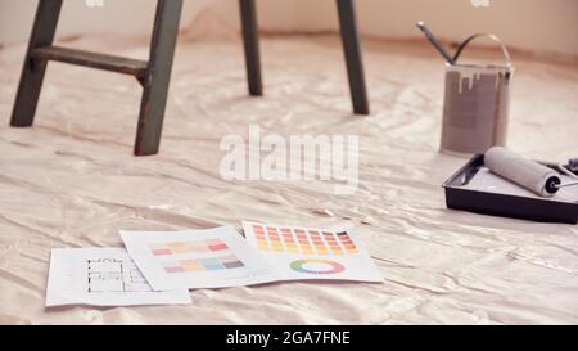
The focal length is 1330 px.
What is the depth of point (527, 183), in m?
2.860
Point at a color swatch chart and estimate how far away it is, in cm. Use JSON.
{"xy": [198, 259], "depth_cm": 258.0}
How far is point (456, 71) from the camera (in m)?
3.243
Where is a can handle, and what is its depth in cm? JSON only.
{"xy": [484, 35], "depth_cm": 334.7}
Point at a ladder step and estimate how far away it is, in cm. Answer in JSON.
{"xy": [91, 59], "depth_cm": 339.9}
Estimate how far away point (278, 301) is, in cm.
243.6
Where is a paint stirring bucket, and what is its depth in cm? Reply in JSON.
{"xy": [475, 103], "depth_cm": 323.0}
